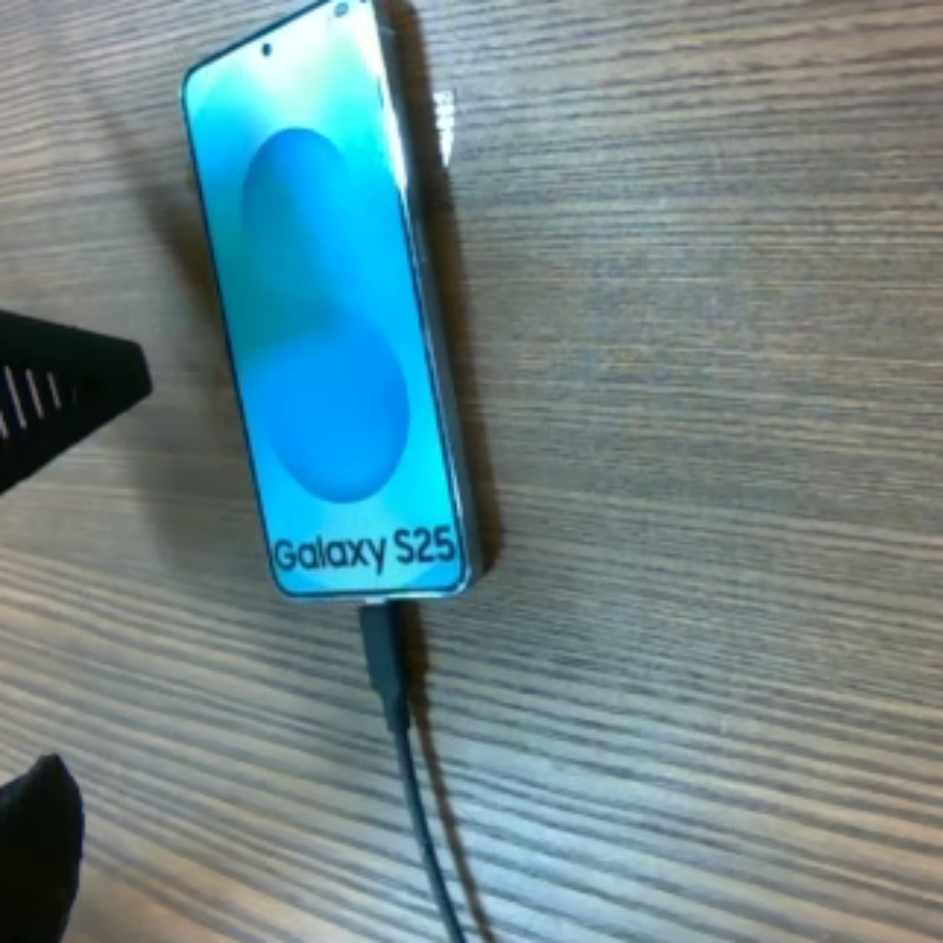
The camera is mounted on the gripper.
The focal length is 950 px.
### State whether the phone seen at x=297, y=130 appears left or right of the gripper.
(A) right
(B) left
(B)

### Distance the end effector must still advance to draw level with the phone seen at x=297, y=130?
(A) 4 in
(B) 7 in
(B)

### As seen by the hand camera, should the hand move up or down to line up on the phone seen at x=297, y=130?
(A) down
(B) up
(B)

